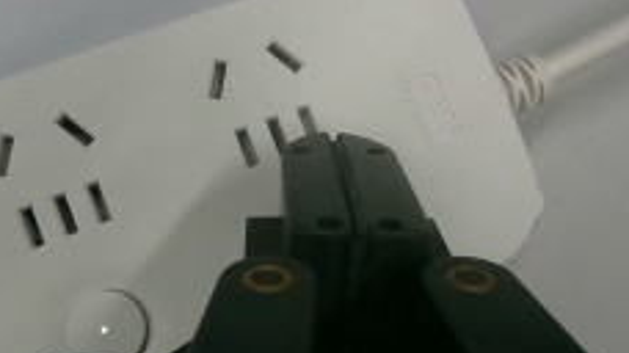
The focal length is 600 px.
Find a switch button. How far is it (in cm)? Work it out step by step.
Position in the image: (106, 326)
Edges: (64, 326), (147, 326)
Apparent size = 147 - 64 = 83 px
True size: about 1.5 cm
Depth = focal length * true size / apparent size = 600 * 1.5 / 83 = 10.8 cm
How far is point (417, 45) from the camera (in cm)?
12.1
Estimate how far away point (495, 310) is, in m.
0.070
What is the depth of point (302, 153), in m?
0.105
